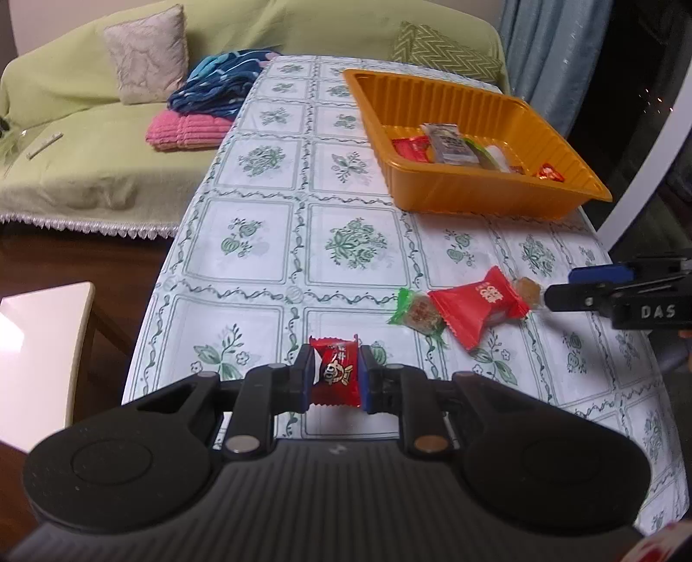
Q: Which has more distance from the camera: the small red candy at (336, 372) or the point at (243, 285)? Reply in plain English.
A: In this photo, of the point at (243, 285) and the small red candy at (336, 372), the more distant one is the point at (243, 285).
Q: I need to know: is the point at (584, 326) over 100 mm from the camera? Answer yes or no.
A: Yes
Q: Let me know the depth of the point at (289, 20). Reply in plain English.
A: The range from the camera to the point at (289, 20) is 94 cm.
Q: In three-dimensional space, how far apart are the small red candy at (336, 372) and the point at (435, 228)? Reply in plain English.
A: The distance from the small red candy at (336, 372) to the point at (435, 228) is 17 cm.
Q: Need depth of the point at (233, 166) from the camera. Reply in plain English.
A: In camera coordinates, the point at (233, 166) has a depth of 29 cm.
